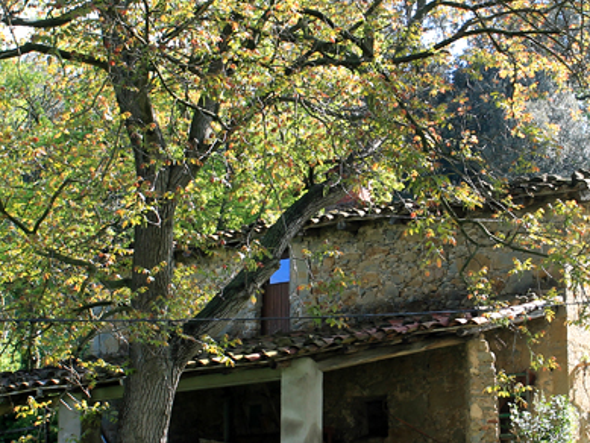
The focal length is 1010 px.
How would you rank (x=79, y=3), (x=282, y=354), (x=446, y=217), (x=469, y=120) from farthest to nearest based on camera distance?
(x=469, y=120) > (x=282, y=354) > (x=446, y=217) > (x=79, y=3)

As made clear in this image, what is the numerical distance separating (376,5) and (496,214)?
3183 millimetres

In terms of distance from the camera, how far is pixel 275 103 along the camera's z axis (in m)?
10.4

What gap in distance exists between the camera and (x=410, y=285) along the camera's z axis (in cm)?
1622

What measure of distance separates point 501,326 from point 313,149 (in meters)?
4.85

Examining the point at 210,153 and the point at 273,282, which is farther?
the point at 273,282

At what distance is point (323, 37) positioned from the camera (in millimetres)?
10881

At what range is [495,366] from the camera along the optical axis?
1343 centimetres

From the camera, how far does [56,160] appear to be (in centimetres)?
1086

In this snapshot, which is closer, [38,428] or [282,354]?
[282,354]

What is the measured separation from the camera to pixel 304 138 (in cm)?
1102

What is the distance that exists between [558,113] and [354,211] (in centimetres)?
1350

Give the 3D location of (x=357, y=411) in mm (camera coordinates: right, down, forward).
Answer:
(1019, 3098, 16436)

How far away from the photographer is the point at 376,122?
33.0 feet

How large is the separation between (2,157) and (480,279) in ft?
18.6

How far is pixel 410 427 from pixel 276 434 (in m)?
2.93

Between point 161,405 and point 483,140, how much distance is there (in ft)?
54.6

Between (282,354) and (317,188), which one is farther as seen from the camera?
(282,354)

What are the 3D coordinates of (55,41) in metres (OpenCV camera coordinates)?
(-2.34, -1.76, 10.03)

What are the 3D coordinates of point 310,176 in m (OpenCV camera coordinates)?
(0.18, -0.52, 11.65)

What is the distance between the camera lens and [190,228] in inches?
478

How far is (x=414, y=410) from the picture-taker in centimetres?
1571

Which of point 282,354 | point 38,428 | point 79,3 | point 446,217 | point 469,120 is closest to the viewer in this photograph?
point 79,3
